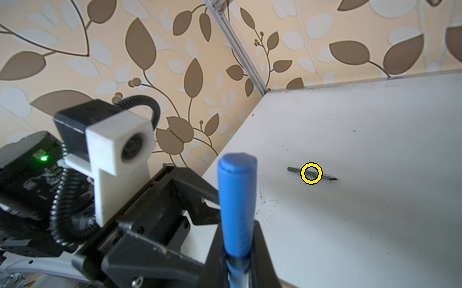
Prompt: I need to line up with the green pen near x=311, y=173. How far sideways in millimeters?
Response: 184 millimeters to the right

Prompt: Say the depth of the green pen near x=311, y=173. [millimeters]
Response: 394 millimeters

